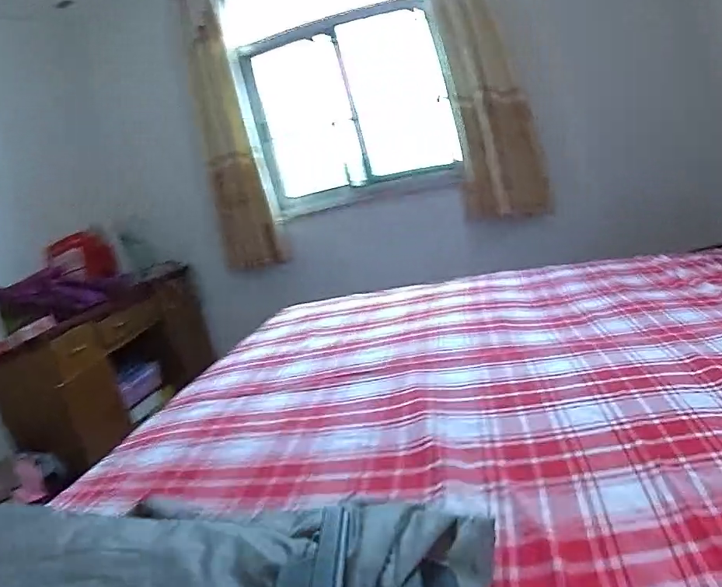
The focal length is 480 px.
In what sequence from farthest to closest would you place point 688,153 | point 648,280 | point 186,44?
point 186,44
point 688,153
point 648,280

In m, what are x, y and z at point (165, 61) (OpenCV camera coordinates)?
(-1.109, -1.435, 2.417)

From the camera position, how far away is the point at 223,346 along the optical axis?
2.711 m

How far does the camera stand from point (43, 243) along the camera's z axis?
222.6 cm

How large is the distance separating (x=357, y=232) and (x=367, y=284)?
0.275m

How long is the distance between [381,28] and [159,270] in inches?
68.78

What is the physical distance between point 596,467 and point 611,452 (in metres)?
0.034

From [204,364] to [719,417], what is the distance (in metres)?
2.530

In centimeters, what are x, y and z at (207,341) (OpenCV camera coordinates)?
(-89.3, 25.7, 266.7)

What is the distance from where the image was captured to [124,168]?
260.4cm

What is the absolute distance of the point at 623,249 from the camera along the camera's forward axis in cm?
208.9

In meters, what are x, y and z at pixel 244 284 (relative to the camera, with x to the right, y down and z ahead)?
(-0.643, -0.061, 2.606)

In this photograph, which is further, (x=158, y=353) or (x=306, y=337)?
(x=158, y=353)

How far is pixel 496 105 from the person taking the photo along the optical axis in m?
2.030

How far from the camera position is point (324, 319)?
1388mm

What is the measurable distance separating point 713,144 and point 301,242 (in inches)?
87.56

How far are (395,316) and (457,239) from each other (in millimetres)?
1177

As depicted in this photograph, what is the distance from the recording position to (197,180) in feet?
8.298

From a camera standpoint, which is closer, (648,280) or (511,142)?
(648,280)

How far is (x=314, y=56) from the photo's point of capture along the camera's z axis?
234.3cm

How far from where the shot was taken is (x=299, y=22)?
231.3cm

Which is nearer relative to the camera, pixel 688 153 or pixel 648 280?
pixel 648 280

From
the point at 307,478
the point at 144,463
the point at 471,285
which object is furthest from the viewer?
the point at 471,285
